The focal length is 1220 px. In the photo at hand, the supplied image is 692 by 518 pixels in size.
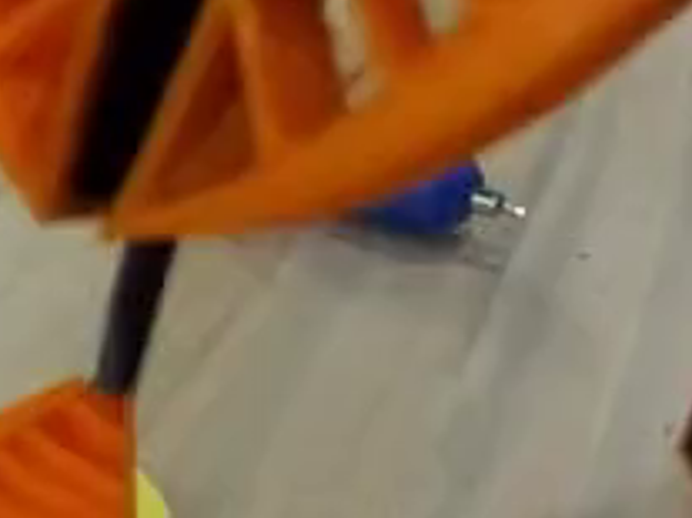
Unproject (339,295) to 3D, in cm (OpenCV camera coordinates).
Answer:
(-0.4, 1.6, 52.0)

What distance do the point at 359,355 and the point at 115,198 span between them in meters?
0.361

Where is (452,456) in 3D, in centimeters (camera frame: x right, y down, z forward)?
(3.7, 7.0, 44.1)

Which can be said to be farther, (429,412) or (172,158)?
(429,412)

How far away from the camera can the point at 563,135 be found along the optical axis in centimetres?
67.3

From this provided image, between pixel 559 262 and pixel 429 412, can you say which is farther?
pixel 559 262

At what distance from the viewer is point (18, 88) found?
12.1cm

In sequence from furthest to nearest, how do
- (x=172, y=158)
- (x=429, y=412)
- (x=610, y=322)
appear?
1. (x=610, y=322)
2. (x=429, y=412)
3. (x=172, y=158)

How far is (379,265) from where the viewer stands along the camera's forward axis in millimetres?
544

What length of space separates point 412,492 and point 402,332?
0.093 meters

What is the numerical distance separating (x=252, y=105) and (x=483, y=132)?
0.020 meters

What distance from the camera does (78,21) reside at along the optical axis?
12.0 cm

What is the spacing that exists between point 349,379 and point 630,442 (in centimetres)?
10.2

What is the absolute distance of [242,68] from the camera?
115 mm

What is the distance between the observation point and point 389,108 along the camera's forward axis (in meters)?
0.109

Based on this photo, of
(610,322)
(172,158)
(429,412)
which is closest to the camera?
(172,158)

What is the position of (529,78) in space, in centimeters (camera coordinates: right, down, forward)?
(1.5, -1.5, 10.6)

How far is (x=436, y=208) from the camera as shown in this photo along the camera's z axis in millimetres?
547

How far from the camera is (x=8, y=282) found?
500 millimetres

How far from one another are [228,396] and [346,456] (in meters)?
0.051

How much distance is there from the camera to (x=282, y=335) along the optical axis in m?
0.491

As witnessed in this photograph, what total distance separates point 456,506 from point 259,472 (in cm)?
6.7
